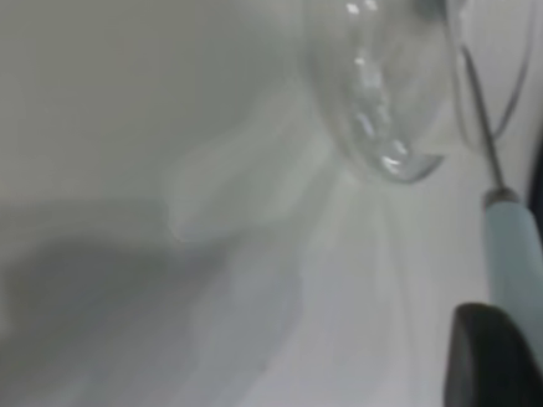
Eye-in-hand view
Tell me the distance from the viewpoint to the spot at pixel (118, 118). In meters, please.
Approximately 0.107 m
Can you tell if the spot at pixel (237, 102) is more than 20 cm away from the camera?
No
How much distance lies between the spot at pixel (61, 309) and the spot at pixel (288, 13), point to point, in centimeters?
Approximately 6.9 cm
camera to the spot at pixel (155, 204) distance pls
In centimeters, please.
Approximately 11.7 cm
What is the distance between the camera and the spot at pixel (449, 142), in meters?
Approximately 0.226 m
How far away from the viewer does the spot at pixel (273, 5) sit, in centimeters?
Approximately 13.5 cm
